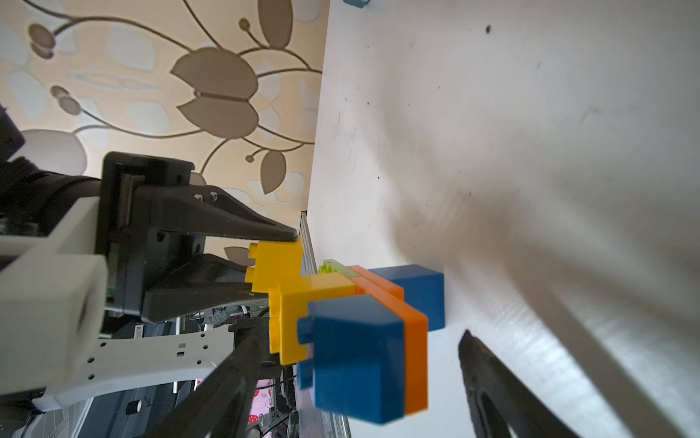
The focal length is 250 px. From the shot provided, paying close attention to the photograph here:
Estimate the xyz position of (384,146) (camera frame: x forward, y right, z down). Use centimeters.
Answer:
(20.0, 2.6, -5.3)

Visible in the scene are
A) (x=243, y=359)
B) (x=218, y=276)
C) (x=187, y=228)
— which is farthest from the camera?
(x=218, y=276)

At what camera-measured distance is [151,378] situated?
35.8 cm

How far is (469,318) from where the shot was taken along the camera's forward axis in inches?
5.08

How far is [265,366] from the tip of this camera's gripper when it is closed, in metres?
0.41

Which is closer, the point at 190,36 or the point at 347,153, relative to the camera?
the point at 347,153

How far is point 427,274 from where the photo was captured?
14.8 cm

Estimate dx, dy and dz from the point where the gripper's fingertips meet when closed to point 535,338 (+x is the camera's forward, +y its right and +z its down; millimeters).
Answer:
(4, 73, -5)

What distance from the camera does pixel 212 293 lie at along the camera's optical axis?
0.556 feet

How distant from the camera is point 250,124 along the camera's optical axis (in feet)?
1.70

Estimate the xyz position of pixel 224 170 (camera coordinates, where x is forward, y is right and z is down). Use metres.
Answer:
(0.559, -0.295, -0.097)

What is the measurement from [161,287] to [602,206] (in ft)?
0.74

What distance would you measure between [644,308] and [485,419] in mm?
57

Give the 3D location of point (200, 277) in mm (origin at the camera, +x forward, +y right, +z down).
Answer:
(181, -113, 42)

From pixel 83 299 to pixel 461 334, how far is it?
171 mm

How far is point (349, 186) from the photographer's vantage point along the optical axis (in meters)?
0.27

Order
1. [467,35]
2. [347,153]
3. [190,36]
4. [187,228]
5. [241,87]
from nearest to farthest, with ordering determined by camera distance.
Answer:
[467,35]
[187,228]
[347,153]
[190,36]
[241,87]

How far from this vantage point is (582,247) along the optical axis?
8.3 centimetres

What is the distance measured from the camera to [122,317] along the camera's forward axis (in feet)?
0.54

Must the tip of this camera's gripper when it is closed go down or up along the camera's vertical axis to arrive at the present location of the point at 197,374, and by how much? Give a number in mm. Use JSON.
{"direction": "down", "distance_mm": 175}

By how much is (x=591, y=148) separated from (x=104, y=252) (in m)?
0.23

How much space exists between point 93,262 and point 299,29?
0.48 meters

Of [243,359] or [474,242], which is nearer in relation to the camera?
[243,359]

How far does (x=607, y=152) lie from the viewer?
0.08m

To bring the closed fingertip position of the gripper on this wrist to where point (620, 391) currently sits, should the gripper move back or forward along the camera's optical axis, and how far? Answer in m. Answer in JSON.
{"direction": "back", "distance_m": 0.019}

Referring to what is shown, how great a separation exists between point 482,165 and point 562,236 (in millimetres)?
43

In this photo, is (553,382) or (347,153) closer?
(553,382)
